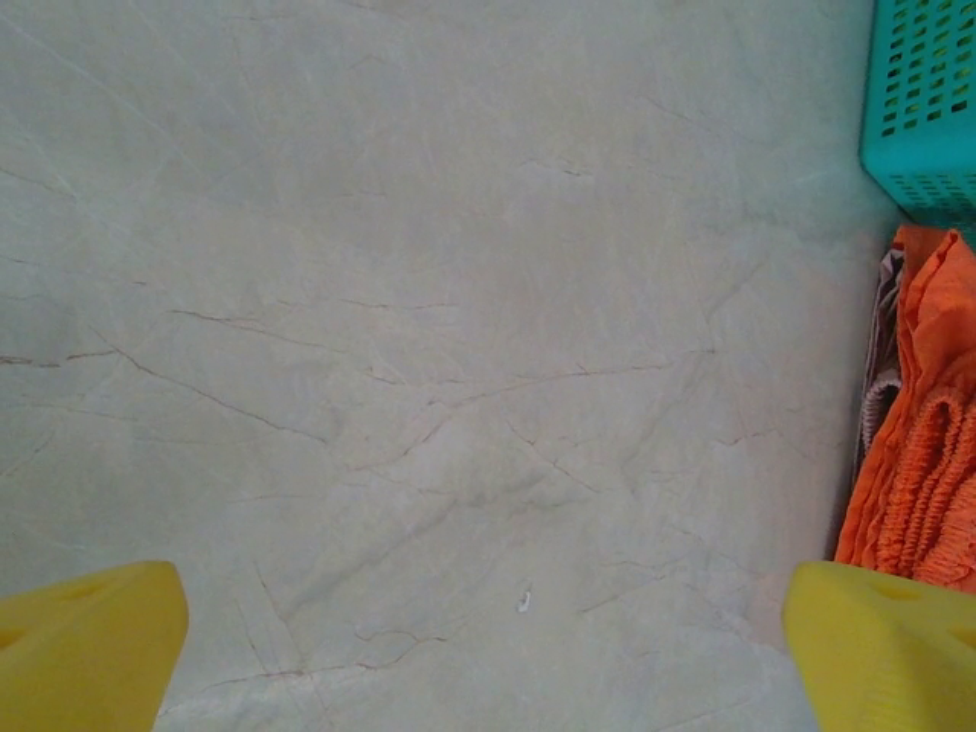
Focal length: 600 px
Prompt: If the hand keeps moving straight where it points, how far until the fingertips are level with the basket at <920, 105> in inches?
Response: The along-axis distance from the fingertips to the basket at <920, 105> works out to 13.5 inches.

Prompt: Relative to the gripper, is the basket at <920, 105> on the left? Answer yes or no.
Response: No.

